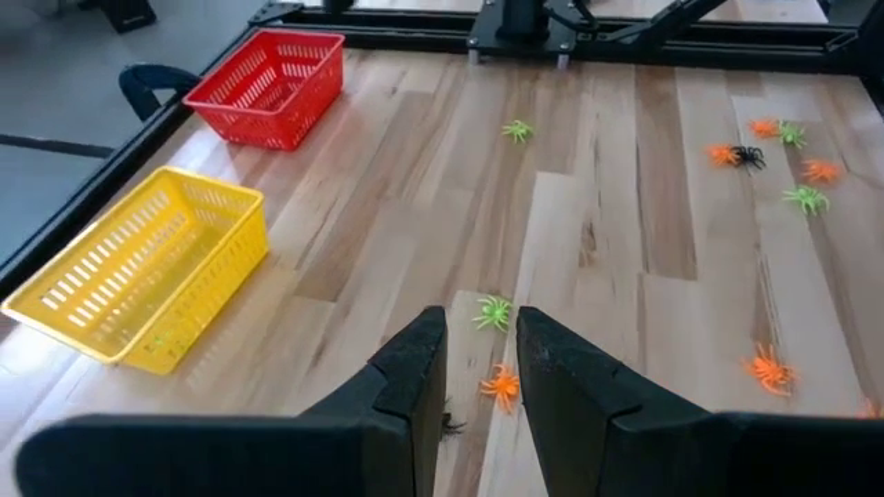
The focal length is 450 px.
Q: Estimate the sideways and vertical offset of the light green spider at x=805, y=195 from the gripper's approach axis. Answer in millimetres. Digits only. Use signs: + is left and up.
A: (-297, -28)
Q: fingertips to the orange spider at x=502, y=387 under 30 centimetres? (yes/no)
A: Yes.
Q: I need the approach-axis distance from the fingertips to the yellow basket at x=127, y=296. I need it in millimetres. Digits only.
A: 230
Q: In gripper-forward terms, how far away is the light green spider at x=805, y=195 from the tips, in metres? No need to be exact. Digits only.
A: 0.28
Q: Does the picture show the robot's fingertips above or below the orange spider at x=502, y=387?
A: Above.
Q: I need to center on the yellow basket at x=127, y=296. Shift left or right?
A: left
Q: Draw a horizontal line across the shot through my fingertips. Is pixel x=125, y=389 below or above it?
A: Below.
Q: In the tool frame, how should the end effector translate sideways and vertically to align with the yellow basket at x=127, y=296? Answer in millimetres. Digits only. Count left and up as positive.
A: (269, -101)
